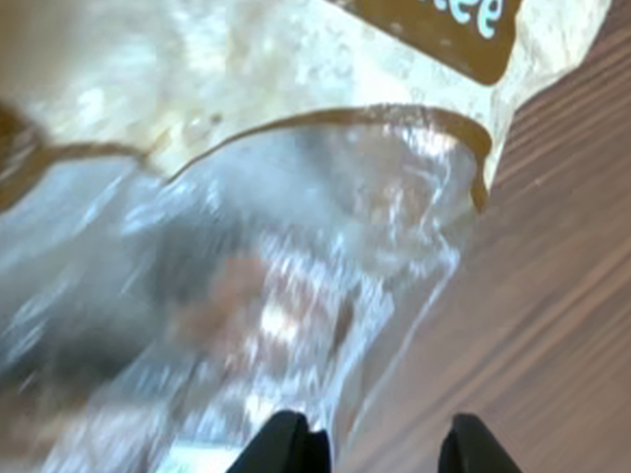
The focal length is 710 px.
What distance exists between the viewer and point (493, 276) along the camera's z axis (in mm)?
217

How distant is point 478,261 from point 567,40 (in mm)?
76

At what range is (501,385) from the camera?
0.245 meters

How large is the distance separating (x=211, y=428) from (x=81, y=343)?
3.4cm

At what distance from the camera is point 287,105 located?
124 millimetres

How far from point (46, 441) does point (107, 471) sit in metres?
0.014

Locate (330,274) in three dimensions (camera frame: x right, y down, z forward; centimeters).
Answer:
(0.4, 0.8, 15.1)

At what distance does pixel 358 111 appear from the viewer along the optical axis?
129mm

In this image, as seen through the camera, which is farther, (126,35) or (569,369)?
(569,369)

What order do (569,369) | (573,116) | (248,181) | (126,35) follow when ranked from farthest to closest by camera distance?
(569,369)
(573,116)
(248,181)
(126,35)

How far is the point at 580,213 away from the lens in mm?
220

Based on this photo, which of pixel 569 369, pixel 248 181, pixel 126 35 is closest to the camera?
pixel 126 35

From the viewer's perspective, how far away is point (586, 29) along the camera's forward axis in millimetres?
161

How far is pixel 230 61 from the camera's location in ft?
0.384

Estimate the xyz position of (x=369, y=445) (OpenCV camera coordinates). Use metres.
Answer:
(0.018, 0.067, 0.230)

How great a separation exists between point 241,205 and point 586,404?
197 mm

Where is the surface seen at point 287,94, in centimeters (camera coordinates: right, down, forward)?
(-0.5, -2.5, 12.3)

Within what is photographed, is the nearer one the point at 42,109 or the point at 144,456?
the point at 42,109

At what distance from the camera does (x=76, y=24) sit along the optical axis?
0.357 ft

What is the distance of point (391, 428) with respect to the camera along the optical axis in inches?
9.10

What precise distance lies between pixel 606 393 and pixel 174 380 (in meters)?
0.197

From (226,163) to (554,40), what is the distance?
0.262 ft

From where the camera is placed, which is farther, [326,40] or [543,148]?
[543,148]
